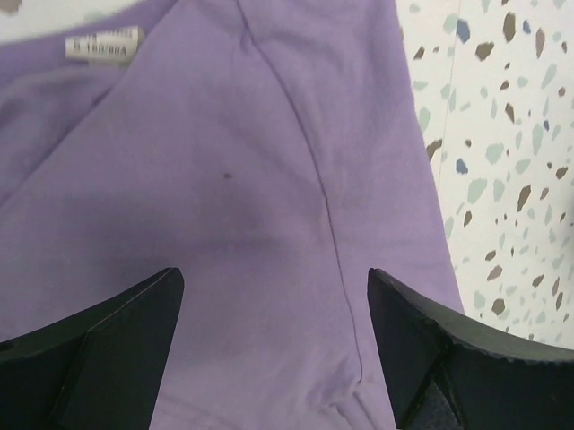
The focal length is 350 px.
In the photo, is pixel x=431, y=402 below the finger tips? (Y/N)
Y

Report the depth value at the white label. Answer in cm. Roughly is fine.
about 14 cm

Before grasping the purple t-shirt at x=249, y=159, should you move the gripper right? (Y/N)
N

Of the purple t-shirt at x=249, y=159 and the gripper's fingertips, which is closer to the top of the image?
the purple t-shirt at x=249, y=159

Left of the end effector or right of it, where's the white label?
left

